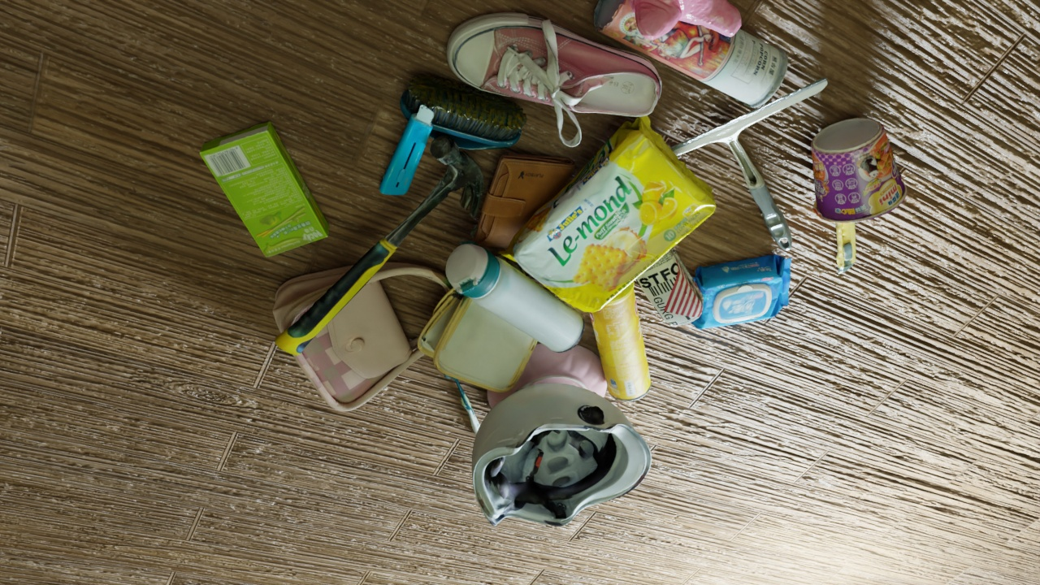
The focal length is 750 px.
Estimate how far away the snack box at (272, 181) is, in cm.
89.0
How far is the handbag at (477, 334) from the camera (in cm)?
102.8
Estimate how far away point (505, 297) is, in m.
0.929
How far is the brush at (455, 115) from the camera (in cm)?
85.2
